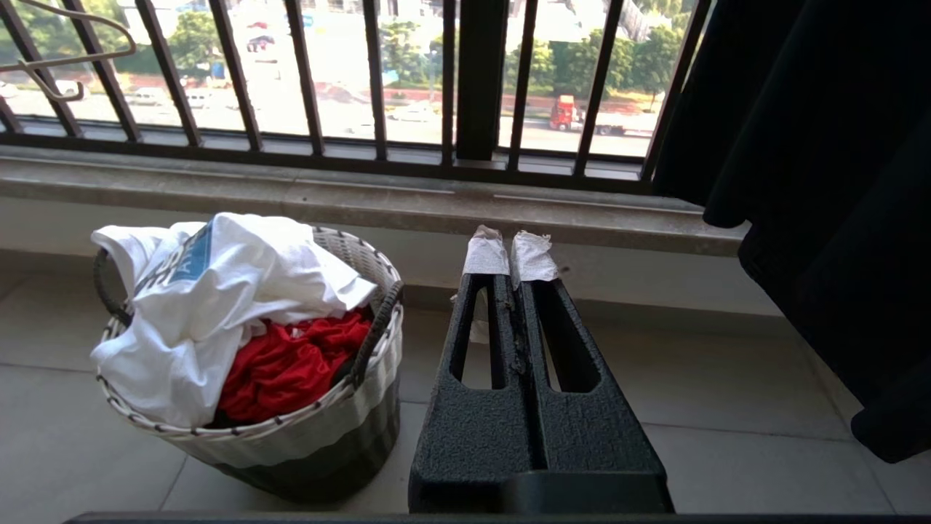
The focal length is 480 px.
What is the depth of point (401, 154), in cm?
94.4
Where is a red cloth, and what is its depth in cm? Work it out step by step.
Location: (286, 366)
Edge pixels: (260, 336), (325, 392)
Apparent size = √((325 − 260)² + (392 − 336)²) = 86 px
Physical size ≈ 10.1 cm
Distance = focal length × physical size / apparent size = 480 × 10.1 / 86 = 56.4 cm
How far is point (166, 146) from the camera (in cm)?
94.1
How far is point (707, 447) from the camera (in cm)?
85.8
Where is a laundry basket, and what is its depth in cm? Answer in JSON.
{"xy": [308, 455], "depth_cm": 59.6}
